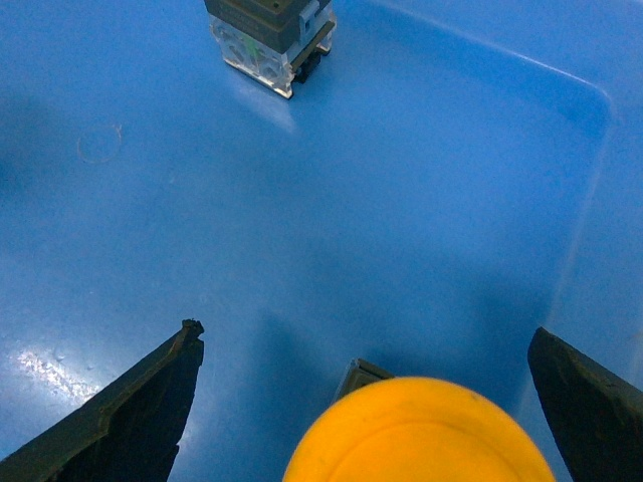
For this image, is the yellow cap seen at column 421, row 434 less than 5 inches away from the camera?

yes

Please report the distance between the lens and the spot at column 203, row 60. Reply in plain English.

The image puts the spot at column 203, row 60 at a depth of 6.2 inches.

Guess how far the spot at column 201, row 54 is from the lens. Reply in plain English.

Seen from the camera, the spot at column 201, row 54 lies at a depth of 6.2 inches.

How far from the camera would you say the spot at column 473, row 194 is? Reply in plain English.

In this image, the depth of the spot at column 473, row 194 is roughly 5.6 inches.

For the spot at column 477, row 15 and the spot at column 456, row 282, whose distance to the camera is larger? Reply in plain English.

For the spot at column 477, row 15 versus the spot at column 456, row 282, the deeper object is the spot at column 477, row 15.

what depth is the spot at column 571, row 171 at
Reply in plain English.

The spot at column 571, row 171 sits 5.7 inches from the camera.

How far is the spot at column 506, row 331 from me, looking through this camera? Reply in plain English.

In camera coordinates, the spot at column 506, row 331 has a depth of 5.0 inches.

